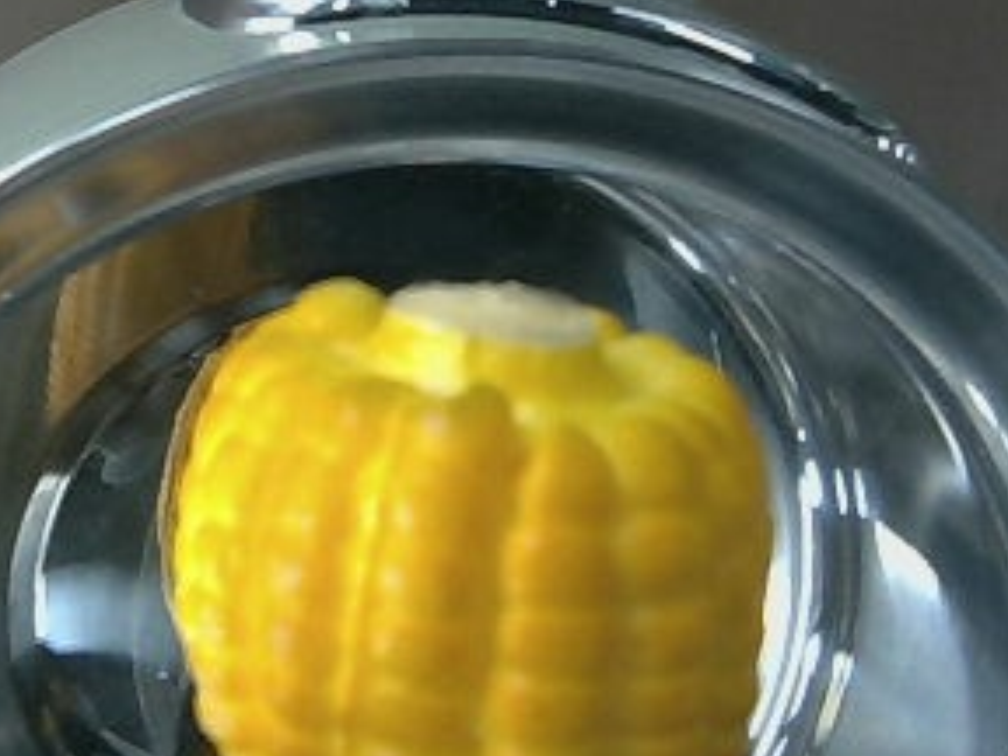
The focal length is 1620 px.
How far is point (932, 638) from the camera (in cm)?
27.5
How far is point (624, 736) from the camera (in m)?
0.118
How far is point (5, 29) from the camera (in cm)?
34.0
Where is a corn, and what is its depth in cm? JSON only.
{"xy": [467, 509], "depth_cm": 11.4}
